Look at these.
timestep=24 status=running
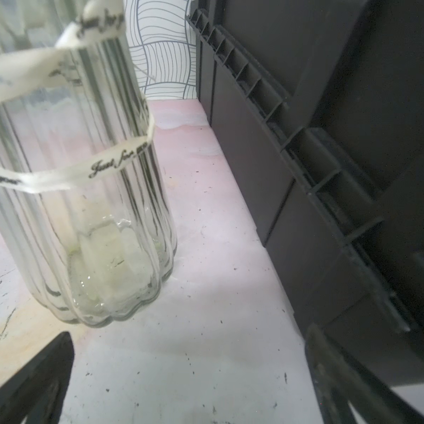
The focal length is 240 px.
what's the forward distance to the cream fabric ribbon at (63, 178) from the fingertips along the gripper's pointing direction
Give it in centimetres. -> about 1.5 cm
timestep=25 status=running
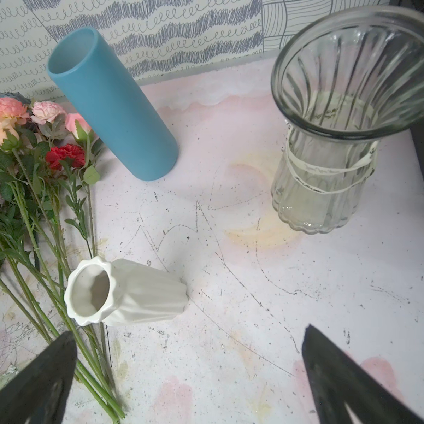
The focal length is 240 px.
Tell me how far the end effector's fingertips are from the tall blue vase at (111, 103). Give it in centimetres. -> about 27.2 cm
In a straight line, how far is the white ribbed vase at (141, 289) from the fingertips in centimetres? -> about 14.0 cm
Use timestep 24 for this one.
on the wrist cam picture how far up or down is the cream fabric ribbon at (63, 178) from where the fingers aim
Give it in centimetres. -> up by 5.9 cm
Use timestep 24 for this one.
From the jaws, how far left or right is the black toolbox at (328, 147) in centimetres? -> right by 6.4 cm
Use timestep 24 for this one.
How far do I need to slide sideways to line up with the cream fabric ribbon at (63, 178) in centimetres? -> left by 4.4 cm
